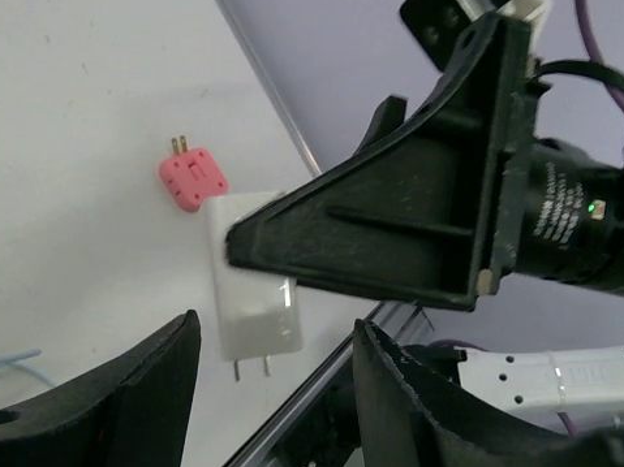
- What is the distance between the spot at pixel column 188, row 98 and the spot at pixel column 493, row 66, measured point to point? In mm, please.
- 452 mm
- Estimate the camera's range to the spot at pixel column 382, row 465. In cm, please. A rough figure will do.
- 10 cm
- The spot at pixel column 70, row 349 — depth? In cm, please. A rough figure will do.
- 36 cm
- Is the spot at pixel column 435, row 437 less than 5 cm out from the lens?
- No
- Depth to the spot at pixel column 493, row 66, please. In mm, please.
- 177 mm
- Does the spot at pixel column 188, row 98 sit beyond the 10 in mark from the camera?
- Yes
